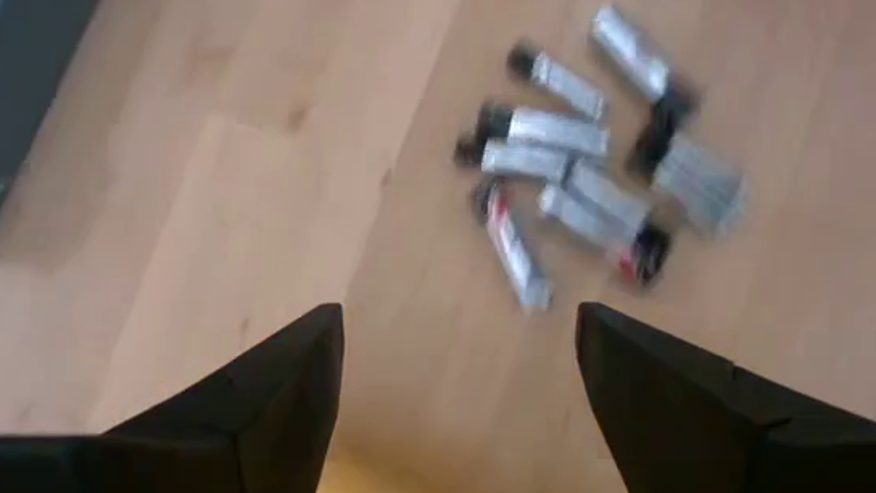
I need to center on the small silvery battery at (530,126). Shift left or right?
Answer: right
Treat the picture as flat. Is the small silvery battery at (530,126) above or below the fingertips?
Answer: above
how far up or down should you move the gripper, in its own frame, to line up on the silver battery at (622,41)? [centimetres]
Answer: 5.9 cm up
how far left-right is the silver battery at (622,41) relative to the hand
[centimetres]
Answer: 6.4 cm to the right
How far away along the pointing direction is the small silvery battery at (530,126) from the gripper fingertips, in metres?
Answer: 0.100 m
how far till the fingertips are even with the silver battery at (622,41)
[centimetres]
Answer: 11.0 cm
